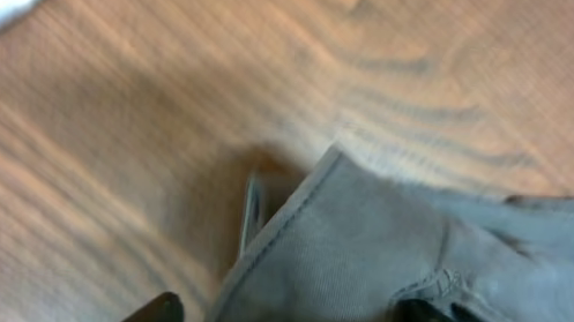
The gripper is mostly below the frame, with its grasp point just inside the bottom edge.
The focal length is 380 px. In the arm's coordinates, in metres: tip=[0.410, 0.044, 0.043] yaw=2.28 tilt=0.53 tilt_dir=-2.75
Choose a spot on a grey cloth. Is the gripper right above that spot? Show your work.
Grey cloth: pixel (544, 266)
Spot straight below the gripper: (269, 274)
Offset right in the picture ≈ 0.104 m
Offset up in the picture ≈ 0.004 m
Picture right, in the arm's axes = (cos(yaw), sin(yaw)) = (cos(2.28), sin(2.28)) = (-0.651, 0.759)
Picture up, in the arm's axes = (-sin(yaw), cos(yaw)) = (-0.759, -0.651)
Move = offset right × picture right + offset up × picture up = 0.104 × (-0.651, 0.759) + 0.004 × (-0.759, -0.651) = (-0.071, 0.076) m
New position = tip + move = (0.410, 0.044) + (-0.071, 0.076) = (0.339, 0.120) m
Distance to move = √((-0.071)² + 0.076²) = 0.104 m
Lined up (within 0.02 m)? 0.104 ≥ 0.02, so no
